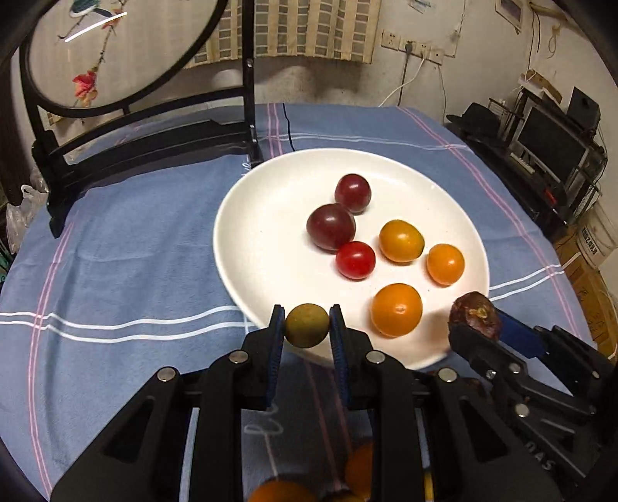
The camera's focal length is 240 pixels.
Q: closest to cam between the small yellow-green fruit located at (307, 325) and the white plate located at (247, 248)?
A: For the small yellow-green fruit located at (307, 325) versus the white plate located at (247, 248), closer to the camera is the small yellow-green fruit.
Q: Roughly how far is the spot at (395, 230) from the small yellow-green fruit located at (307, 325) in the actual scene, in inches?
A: The spot at (395, 230) and the small yellow-green fruit located at (307, 325) sit about 4.7 in from each other.
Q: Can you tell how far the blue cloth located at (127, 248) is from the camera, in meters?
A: The z-distance from the camera to the blue cloth located at (127, 248) is 0.203 m.
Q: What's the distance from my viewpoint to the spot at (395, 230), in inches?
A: Seen from the camera, the spot at (395, 230) lies at a depth of 7.3 in.
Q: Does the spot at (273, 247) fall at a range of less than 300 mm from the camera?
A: Yes.
